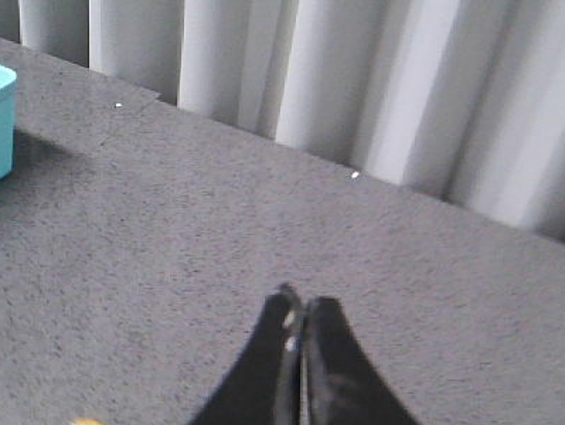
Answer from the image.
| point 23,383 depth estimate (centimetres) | 50 |
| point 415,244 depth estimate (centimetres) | 66 |
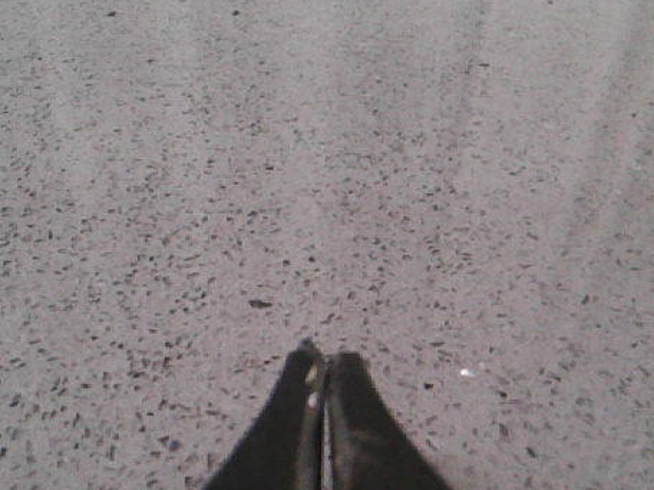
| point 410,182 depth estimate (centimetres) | 24 |
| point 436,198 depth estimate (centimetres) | 23 |
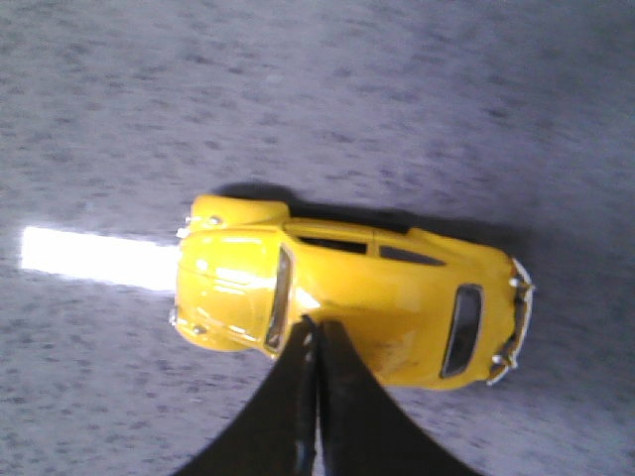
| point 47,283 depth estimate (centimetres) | 17 |
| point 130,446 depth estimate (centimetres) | 17 |
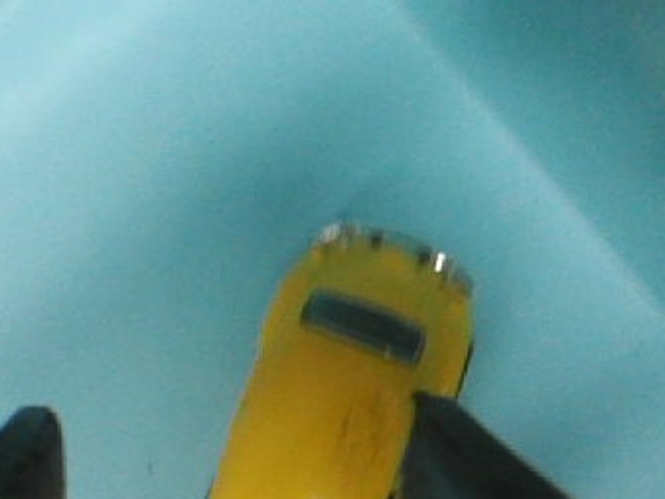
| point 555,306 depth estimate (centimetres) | 23 |
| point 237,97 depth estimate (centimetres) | 25 |
